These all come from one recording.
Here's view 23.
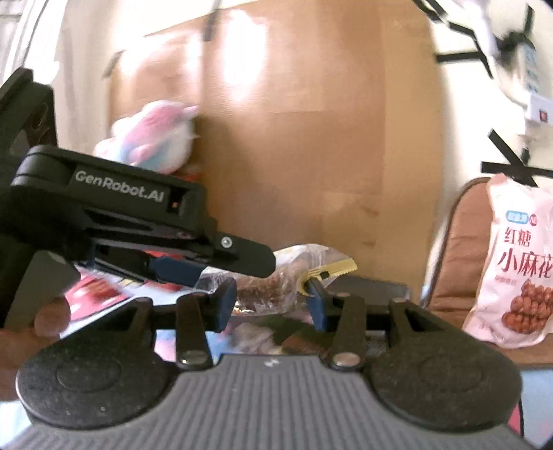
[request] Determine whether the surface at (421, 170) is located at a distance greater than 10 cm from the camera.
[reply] Yes
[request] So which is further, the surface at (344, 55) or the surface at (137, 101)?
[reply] The surface at (137, 101)
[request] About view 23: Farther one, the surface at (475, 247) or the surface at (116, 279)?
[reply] The surface at (116, 279)
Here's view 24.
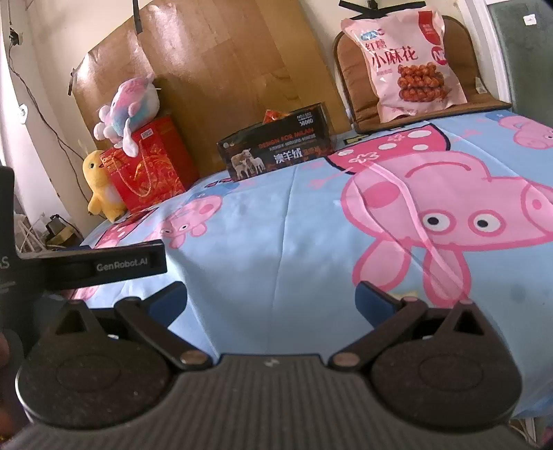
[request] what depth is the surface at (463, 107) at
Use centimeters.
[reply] Approximately 36 cm
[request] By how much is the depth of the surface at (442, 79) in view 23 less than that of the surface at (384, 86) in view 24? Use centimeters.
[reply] 15 cm
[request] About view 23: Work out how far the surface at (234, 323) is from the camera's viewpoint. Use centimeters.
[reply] Approximately 28 cm
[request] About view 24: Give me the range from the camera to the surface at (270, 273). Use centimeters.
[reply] Approximately 21 cm
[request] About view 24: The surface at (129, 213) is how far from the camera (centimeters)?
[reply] Approximately 68 cm
